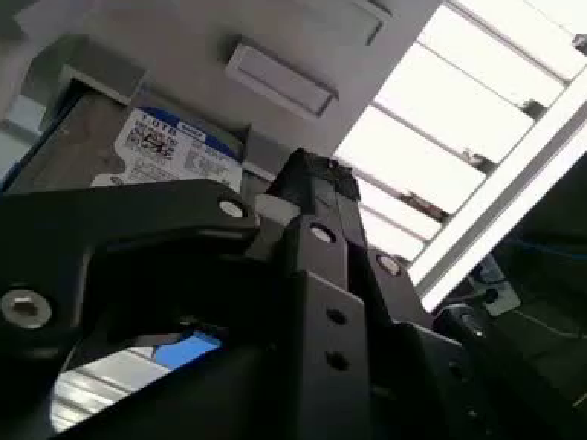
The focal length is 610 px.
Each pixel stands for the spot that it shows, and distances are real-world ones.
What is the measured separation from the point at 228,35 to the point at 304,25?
1.49 inches

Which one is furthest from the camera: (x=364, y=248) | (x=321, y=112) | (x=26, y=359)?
(x=321, y=112)

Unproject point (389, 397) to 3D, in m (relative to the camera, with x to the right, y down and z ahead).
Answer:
(0.015, 0.028, 0.095)

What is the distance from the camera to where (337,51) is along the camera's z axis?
30.4 centimetres

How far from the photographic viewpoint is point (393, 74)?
319 millimetres

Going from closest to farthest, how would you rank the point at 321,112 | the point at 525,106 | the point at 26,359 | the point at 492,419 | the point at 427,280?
1. the point at 26,359
2. the point at 492,419
3. the point at 321,112
4. the point at 525,106
5. the point at 427,280

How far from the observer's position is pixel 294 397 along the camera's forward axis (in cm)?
7.3

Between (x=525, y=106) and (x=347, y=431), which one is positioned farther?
(x=525, y=106)

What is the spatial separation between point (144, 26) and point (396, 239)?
0.191 m

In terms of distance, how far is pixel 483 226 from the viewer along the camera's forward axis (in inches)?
14.65

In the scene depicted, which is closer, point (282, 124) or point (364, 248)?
point (364, 248)

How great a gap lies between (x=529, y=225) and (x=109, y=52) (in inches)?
46.57

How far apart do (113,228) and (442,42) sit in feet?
0.851

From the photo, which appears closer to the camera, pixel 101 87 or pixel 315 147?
pixel 101 87

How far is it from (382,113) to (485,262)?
43.47 inches

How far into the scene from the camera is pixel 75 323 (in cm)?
7.2

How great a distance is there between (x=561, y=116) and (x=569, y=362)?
1401 millimetres

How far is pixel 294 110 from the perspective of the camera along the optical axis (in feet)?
1.017

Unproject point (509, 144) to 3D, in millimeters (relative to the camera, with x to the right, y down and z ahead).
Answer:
(120, -42, 341)

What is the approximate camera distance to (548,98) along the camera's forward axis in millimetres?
328

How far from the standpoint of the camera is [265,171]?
30.0 centimetres

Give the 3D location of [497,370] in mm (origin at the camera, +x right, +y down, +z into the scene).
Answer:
(36, 27, 107)

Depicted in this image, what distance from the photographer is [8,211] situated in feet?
0.273
